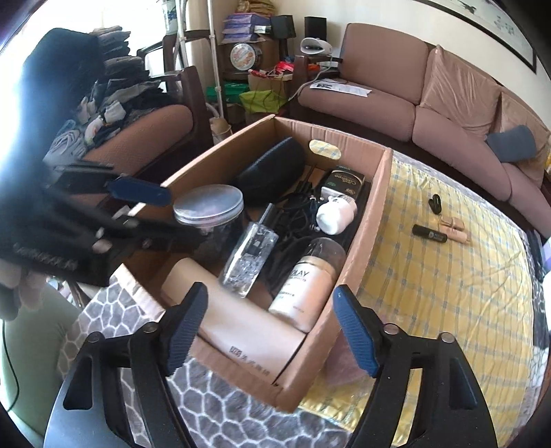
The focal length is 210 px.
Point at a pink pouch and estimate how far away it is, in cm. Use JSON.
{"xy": [344, 365], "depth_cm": 16.3}
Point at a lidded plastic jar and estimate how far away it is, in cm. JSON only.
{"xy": [208, 213], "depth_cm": 21.3}
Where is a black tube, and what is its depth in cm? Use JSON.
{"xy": [430, 233], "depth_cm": 26.8}
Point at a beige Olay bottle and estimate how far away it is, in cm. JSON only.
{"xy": [304, 275], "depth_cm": 19.7}
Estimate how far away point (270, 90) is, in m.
1.063
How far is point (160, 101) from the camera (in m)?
0.659
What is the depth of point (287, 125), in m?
0.350
